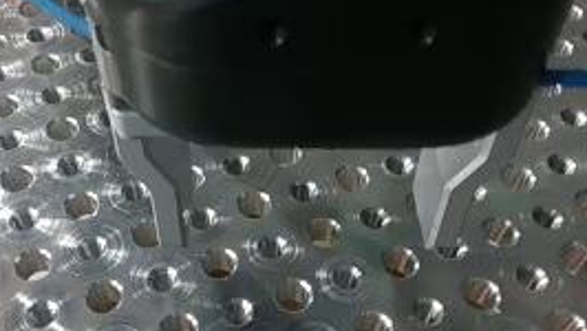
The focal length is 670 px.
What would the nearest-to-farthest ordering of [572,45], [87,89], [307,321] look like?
[307,321] → [87,89] → [572,45]

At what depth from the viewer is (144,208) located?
6.79 inches

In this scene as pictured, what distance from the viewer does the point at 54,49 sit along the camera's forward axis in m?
0.209

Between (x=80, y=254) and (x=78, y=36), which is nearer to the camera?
(x=80, y=254)

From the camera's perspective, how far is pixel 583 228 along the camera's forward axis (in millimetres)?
177

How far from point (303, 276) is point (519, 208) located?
0.062 meters

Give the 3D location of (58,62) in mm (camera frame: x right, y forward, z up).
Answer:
(-73, 206, 32)

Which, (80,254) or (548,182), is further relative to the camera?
(548,182)

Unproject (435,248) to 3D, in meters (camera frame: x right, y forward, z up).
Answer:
(0.036, 0.169, -0.021)

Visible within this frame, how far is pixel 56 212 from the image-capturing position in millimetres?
170

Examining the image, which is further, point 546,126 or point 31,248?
point 546,126

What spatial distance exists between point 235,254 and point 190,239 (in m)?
0.012

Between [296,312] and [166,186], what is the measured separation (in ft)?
0.144

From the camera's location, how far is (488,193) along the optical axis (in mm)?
183

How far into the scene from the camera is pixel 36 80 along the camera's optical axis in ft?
0.656

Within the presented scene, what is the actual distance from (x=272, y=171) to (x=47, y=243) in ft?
0.202

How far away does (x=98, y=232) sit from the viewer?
16.7 centimetres

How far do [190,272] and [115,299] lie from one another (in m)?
0.019

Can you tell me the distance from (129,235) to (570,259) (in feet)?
0.364

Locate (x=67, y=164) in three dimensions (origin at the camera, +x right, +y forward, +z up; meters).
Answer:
(-0.062, 0.181, 0.000)

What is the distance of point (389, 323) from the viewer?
156 mm

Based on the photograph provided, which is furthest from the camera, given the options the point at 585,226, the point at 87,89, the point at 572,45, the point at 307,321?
the point at 572,45

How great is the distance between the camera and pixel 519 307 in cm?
16.1
